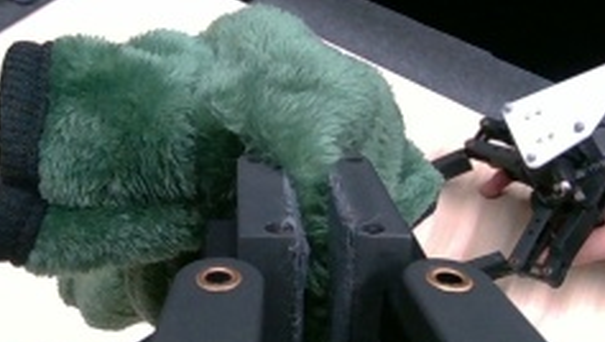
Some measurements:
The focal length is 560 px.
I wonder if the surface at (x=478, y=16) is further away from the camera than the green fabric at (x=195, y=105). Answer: yes
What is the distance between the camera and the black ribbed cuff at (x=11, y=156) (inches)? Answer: 4.1 in
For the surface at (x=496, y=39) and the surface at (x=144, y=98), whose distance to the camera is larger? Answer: the surface at (x=496, y=39)
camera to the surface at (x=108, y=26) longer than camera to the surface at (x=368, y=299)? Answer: yes
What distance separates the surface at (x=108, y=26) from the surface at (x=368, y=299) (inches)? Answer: 21.0 in
